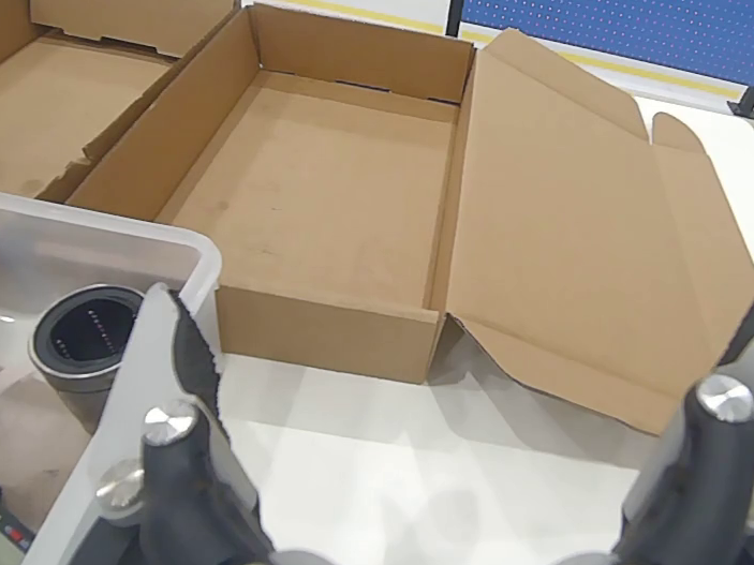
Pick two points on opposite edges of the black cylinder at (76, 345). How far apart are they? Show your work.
True span: about 5.2 cm
Edge pixels: (59, 398), (98, 284)
Span in pixels = sqrt((98 - 59)^2 + (398 - 284)^2) = 120 px
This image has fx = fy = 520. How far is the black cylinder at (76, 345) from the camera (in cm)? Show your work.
Distance from the camera = focal length * true span / span in pixels = 520 * 5.2 / 120 = 22.5 cm
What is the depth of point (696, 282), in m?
0.392
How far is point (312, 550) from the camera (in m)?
0.241
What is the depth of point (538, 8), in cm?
228.0
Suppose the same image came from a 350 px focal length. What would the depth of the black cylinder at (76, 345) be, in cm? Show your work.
Distance from the camera = focal length * true span / span in pixels = 350 * 5.2 / 120 = 15.2 cm
